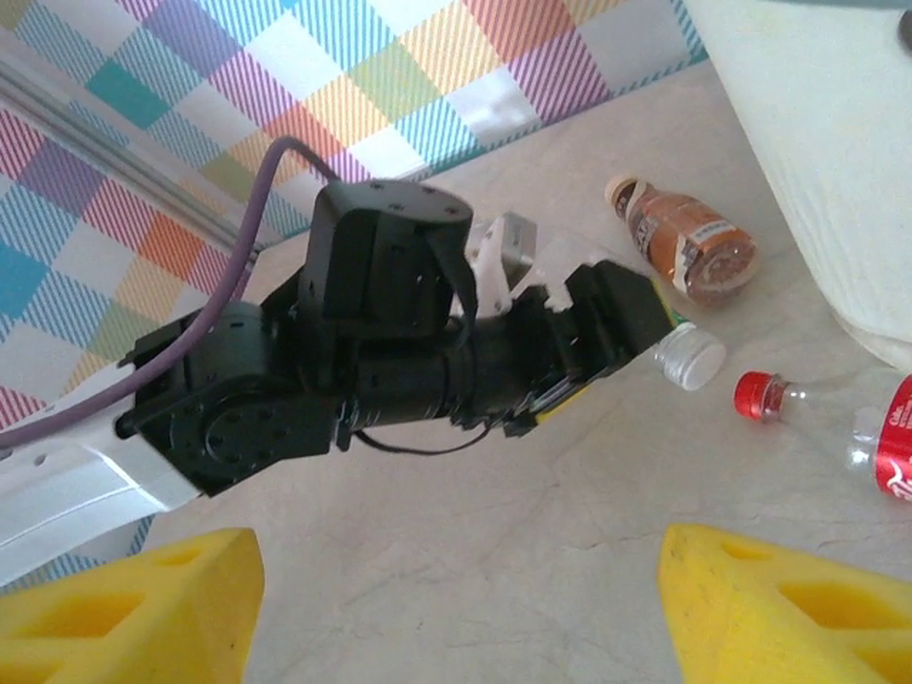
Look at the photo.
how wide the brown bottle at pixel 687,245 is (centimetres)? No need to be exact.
Approx. 6 centimetres

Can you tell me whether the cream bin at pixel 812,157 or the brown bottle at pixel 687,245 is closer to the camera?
The cream bin

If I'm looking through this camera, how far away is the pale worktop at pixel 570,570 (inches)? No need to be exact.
Approx. 15 inches

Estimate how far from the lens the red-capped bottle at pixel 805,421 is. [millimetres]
Approx. 346 millimetres

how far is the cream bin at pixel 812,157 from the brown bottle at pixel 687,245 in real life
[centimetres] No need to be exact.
Approx. 19 centimetres

